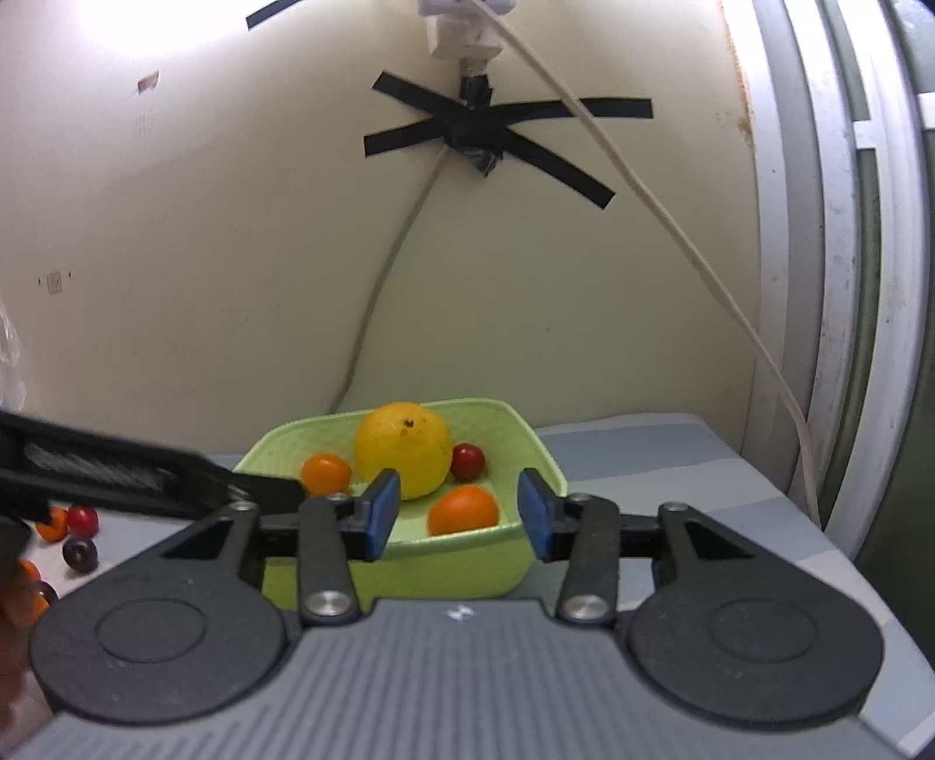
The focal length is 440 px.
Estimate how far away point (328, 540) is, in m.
0.076
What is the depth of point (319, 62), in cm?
28.0
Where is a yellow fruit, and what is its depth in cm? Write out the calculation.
Position in the image: (404, 437)
Edge pixels: (360, 426), (448, 470)
Apparent span = sqrt((448 - 360)^2 + (470 - 426)^2) = 98 px
Real span ≈ 6.2 cm
Distance = focal length * real span / apparent span = 440 * 6.2 / 98 = 27.8 cm
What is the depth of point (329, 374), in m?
0.368
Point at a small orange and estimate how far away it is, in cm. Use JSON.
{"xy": [326, 473], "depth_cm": 28.0}
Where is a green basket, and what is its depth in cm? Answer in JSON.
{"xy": [472, 563], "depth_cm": 16.6}
